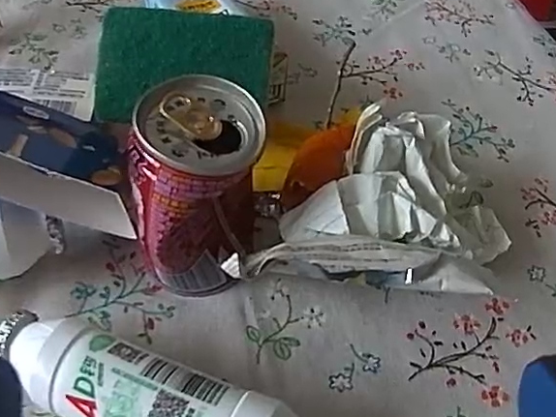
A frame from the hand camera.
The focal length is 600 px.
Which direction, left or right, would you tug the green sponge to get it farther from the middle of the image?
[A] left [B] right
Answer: [A] left
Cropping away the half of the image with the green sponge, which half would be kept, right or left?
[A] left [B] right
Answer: [B] right
